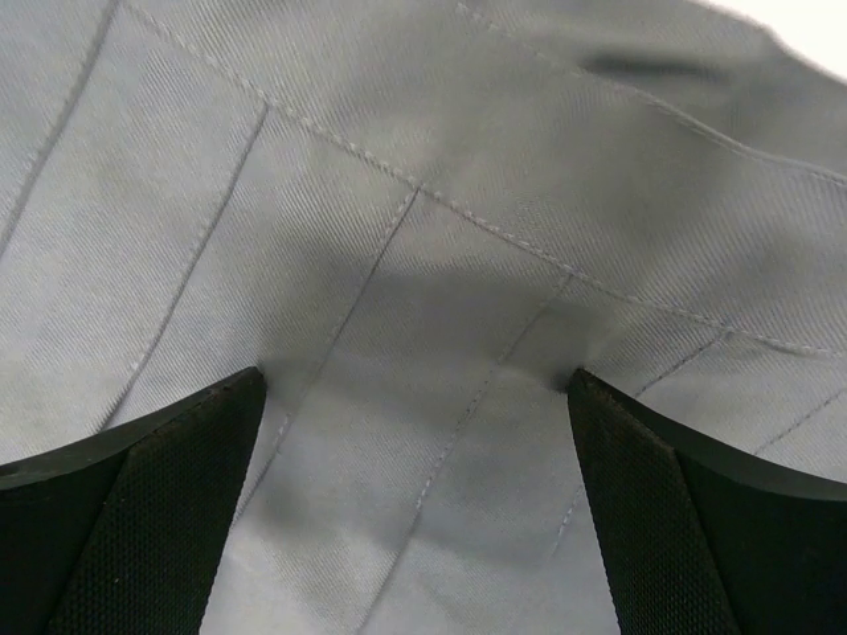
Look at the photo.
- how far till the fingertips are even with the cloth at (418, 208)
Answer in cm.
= 2.5
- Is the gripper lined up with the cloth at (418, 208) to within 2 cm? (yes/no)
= no
